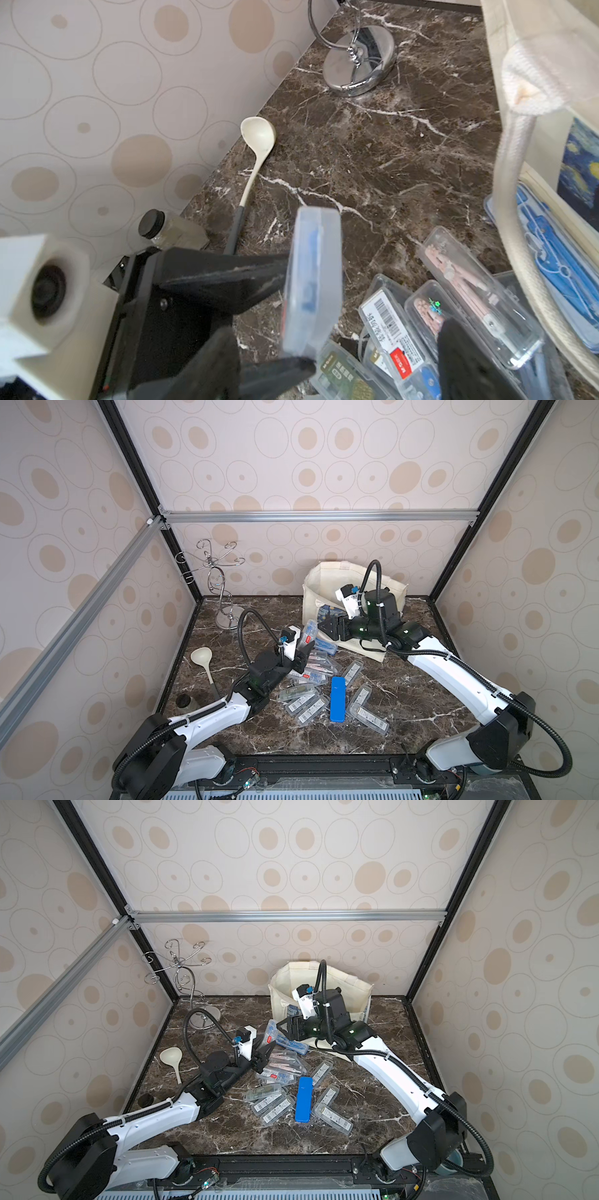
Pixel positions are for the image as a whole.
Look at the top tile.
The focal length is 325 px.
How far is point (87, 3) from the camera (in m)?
0.498
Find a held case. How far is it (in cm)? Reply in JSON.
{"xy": [311, 278], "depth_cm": 11.4}
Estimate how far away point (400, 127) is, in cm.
49.6
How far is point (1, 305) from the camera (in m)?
0.102
